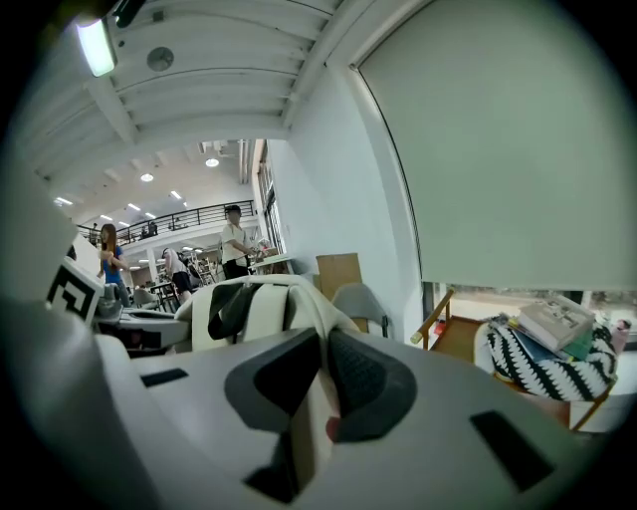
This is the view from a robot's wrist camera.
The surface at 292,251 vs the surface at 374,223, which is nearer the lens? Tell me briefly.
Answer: The surface at 374,223 sits closer.
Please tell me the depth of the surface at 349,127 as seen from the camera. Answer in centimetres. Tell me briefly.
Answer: The surface at 349,127 sits about 84.7 centimeters away.
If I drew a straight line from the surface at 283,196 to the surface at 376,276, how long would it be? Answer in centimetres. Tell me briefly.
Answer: Around 208.3 centimeters, point to point.
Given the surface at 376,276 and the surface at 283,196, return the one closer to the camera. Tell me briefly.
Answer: The surface at 376,276 is the nearer one.
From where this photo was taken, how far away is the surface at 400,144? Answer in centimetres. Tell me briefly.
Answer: Approximately 77.6 centimeters.
